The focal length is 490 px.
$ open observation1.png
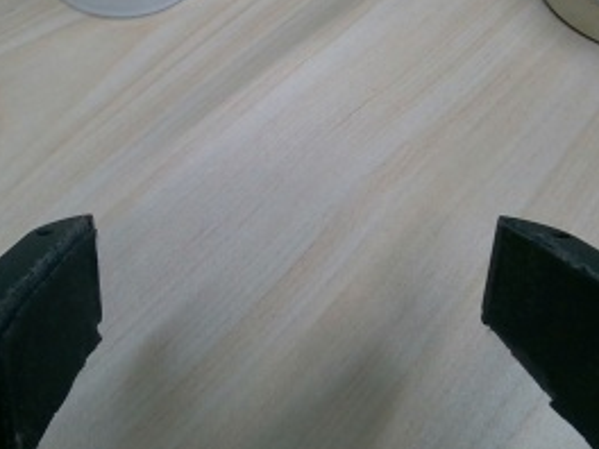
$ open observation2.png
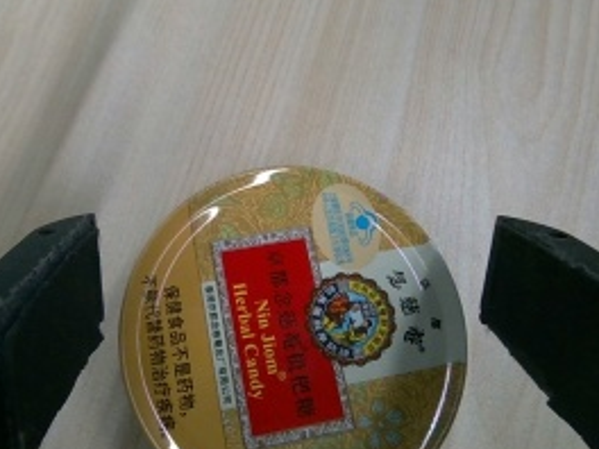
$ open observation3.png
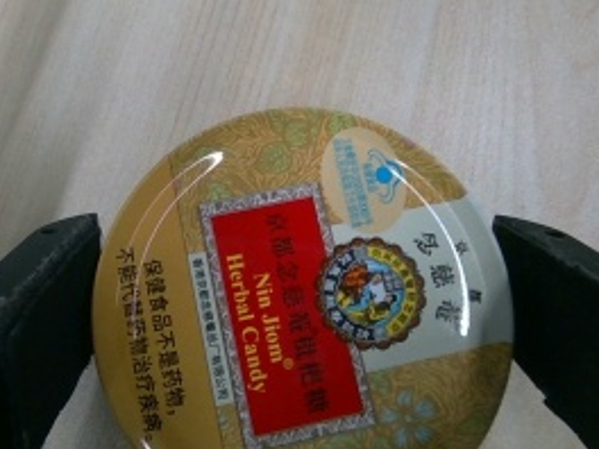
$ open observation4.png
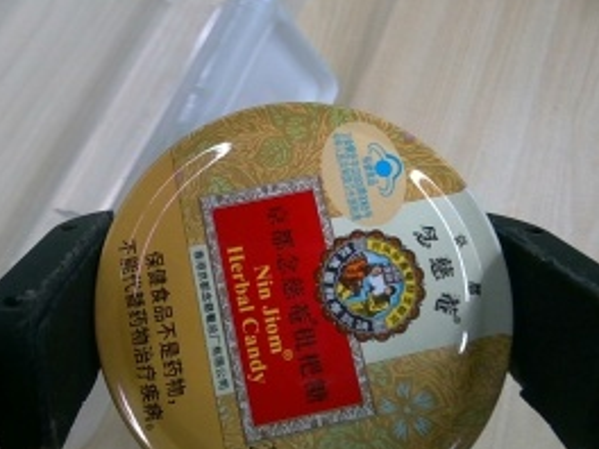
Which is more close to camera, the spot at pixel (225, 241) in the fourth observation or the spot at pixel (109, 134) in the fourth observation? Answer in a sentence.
It looks like the spot at pixel (225, 241) in the fourth observation is nearer.
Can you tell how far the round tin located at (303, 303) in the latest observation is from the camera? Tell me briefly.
About 7.8 centimetres.
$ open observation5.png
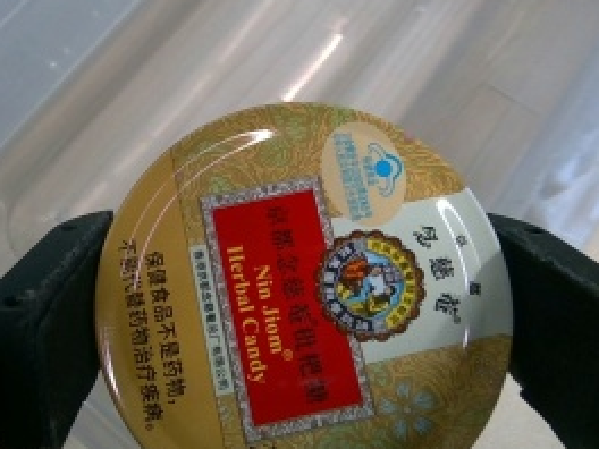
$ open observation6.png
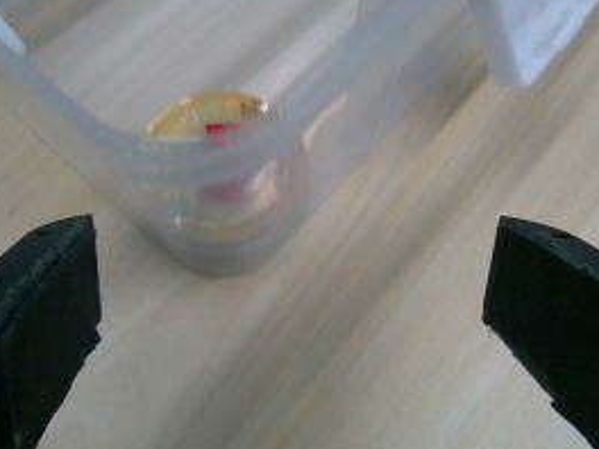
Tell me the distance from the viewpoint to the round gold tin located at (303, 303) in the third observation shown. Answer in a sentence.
The round gold tin located at (303, 303) in the third observation shown sits about 8.3 centimetres away.
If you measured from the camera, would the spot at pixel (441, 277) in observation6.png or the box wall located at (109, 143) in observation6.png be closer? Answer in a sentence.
It's the box wall located at (109, 143) in observation6.png.
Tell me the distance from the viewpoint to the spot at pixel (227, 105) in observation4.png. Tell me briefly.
About 14.8 centimetres from the camera.
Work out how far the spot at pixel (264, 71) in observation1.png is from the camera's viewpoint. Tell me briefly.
Depth: 16.5 centimetres.
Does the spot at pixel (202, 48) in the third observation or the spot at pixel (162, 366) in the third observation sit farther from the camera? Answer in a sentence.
The spot at pixel (202, 48) in the third observation lies farther out.
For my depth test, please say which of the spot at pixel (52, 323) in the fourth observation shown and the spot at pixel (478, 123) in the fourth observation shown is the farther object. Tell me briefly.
the spot at pixel (478, 123) in the fourth observation shown
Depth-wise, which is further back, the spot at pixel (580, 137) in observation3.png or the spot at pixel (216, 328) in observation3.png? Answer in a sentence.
My answer is the spot at pixel (580, 137) in observation3.png.
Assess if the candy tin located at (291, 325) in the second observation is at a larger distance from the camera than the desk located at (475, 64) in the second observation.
no
